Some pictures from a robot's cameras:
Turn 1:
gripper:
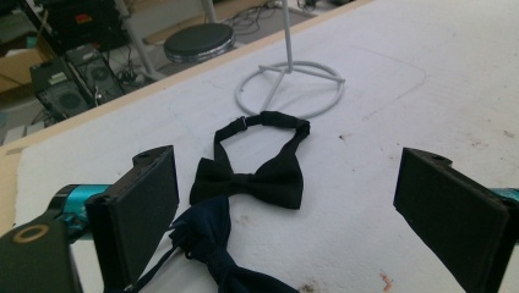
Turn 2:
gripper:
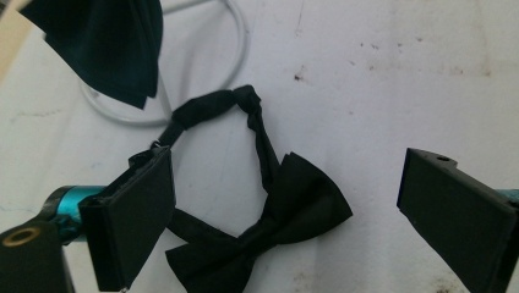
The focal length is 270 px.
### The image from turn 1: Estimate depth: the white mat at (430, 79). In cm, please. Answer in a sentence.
The picture puts the white mat at (430, 79) at a depth of 31.7 centimeters.

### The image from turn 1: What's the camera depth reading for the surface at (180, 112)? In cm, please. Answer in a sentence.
The camera is separated from the surface at (180, 112) by 34.4 centimeters.

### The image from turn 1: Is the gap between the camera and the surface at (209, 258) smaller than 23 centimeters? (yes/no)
yes

